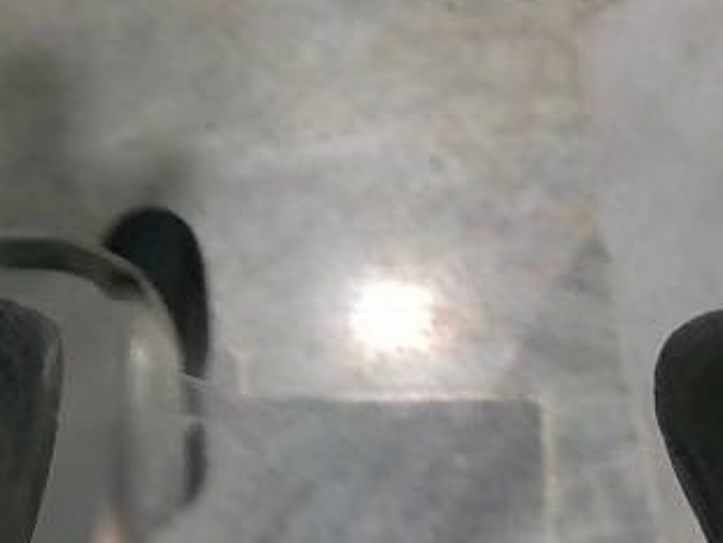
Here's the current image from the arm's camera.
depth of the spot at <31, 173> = 61 cm.
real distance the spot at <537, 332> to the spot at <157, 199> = 27 cm.
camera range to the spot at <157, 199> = 61 cm.
